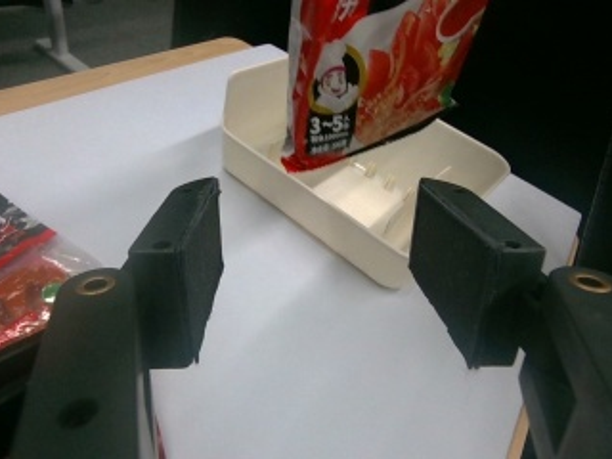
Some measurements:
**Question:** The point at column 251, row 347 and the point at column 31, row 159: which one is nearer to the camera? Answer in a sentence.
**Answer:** The nearer one is the point at column 251, row 347.

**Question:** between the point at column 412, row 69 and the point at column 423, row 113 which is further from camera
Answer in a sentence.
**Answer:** The point at column 423, row 113 is the farther one.

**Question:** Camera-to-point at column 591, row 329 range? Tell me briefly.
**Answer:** Approximately 6.2 centimetres.

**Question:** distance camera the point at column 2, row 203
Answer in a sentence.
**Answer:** The point at column 2, row 203 sits about 29.2 centimetres away.

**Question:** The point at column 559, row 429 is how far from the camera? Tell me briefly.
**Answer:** Looks like 6.7 centimetres.

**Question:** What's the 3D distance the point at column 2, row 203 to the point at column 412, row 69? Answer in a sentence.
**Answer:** That's roughly 30.3 centimetres.

